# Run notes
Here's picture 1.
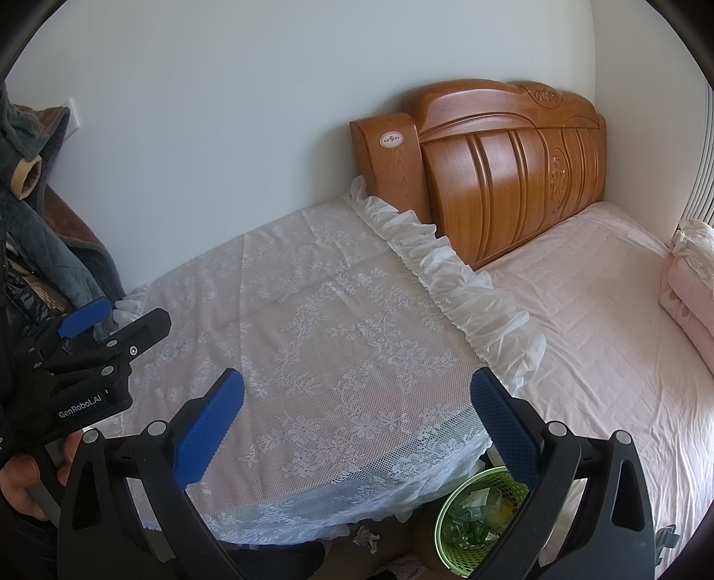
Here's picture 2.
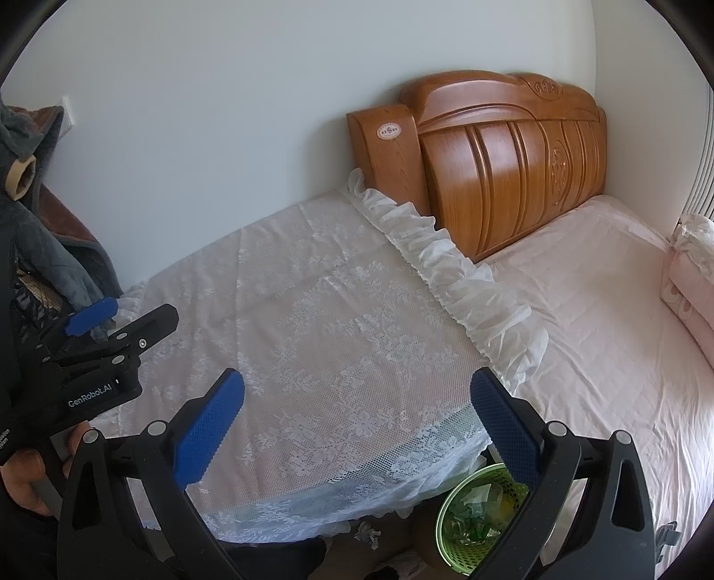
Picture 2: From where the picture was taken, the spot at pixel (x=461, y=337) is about thirty-four centimetres away.
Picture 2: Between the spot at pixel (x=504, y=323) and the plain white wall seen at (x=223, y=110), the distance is sixty-six centimetres.
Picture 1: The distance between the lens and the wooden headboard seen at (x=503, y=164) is sixty-six centimetres.
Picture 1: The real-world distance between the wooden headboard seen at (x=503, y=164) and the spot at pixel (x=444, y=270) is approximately fifty centimetres.
